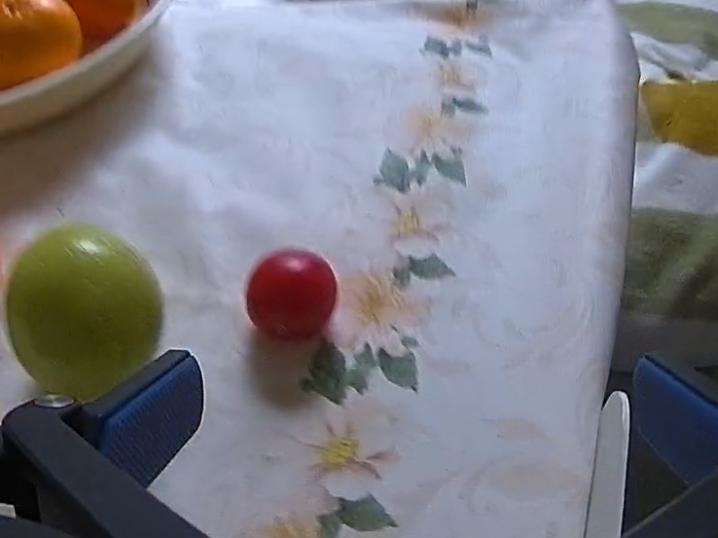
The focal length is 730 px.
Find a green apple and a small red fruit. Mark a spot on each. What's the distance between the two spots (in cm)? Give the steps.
Green apple: at (81, 303), depth ≈ 18.7 cm
Small red fruit: at (292, 289), depth ≈ 22.3 cm
Offset in the image plane ≈ 5.5 cm
Depth offset = 22.3 − 18.7 = 3.6 cm
Distance = √(offset in the image plane² + depth offset²) = √(5.5² + 3.6²) = 6.6 cm
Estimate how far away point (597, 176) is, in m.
0.282
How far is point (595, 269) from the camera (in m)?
0.247
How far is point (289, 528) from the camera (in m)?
0.188
